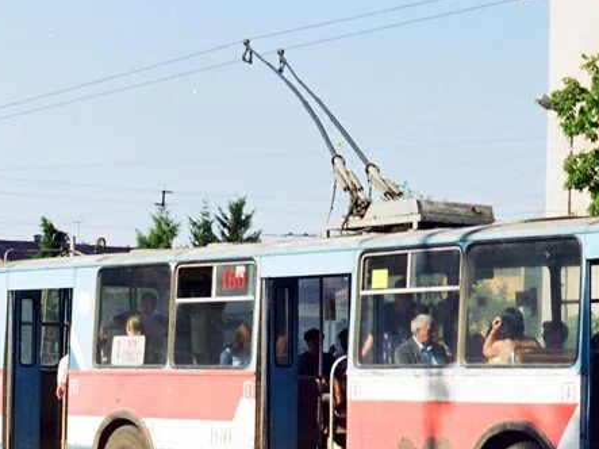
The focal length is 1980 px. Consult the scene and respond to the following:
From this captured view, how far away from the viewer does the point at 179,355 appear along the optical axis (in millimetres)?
19092

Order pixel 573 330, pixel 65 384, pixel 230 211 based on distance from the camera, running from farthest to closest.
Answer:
pixel 230 211 > pixel 65 384 > pixel 573 330

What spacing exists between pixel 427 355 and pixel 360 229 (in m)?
1.77

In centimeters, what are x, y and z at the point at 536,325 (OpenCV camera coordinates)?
(180, 77, 1501)

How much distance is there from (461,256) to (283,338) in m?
2.69

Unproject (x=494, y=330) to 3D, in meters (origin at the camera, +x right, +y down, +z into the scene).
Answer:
(1.52, 0.83, 15.42)

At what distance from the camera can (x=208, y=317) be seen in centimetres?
1879

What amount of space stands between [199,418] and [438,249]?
3641 millimetres

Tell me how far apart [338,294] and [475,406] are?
2342 millimetres

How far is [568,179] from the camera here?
170 ft

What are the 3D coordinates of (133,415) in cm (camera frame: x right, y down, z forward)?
(-164, 189, 1965)

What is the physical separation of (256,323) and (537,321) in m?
3.79

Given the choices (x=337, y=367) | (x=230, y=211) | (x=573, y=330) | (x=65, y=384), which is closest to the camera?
(x=573, y=330)

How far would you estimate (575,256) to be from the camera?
48.4 feet

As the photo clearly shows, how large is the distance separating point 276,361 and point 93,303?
320cm

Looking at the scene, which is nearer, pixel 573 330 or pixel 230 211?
pixel 573 330

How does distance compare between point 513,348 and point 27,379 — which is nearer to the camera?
point 513,348

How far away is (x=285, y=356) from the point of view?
59.0ft

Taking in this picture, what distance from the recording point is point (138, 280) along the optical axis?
19.8 metres

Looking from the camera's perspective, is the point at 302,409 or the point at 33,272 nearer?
the point at 302,409

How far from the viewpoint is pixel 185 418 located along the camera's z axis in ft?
62.0

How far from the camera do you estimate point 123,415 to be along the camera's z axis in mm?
19782

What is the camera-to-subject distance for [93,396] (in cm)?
2034
